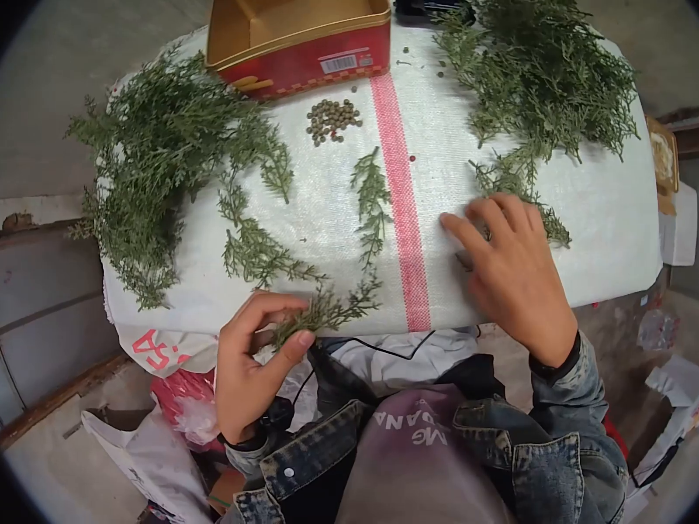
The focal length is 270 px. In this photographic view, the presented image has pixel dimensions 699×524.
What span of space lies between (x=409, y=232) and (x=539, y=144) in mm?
193

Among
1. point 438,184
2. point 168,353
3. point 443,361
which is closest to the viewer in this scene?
point 438,184

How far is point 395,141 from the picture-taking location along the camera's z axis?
0.29 metres

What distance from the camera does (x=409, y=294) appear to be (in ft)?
1.03

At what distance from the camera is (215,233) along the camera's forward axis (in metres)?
0.33

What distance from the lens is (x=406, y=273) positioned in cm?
31.1

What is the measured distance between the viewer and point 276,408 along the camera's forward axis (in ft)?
0.85

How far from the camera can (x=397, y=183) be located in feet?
0.98

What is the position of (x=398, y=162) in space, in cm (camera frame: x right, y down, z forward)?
(5.6, -11.5, 29.4)

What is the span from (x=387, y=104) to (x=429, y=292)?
0.23 metres

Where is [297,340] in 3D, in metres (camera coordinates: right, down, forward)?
(-0.044, 0.067, 0.220)

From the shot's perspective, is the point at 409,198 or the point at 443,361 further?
the point at 443,361

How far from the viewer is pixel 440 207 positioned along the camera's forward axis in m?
0.29

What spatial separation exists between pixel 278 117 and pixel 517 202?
0.29 meters

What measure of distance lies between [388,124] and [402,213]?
0.359ft

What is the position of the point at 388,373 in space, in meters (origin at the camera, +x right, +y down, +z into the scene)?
(0.061, 0.177, 0.400)

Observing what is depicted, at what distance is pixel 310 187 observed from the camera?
310 millimetres

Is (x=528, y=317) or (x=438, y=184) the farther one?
(x=438, y=184)

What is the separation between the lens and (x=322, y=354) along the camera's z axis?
448mm

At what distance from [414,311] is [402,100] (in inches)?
10.27

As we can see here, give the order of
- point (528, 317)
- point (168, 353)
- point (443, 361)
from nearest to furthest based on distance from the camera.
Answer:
point (528, 317)
point (443, 361)
point (168, 353)

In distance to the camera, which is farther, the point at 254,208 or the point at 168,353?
the point at 168,353

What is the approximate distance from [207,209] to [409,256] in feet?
0.91
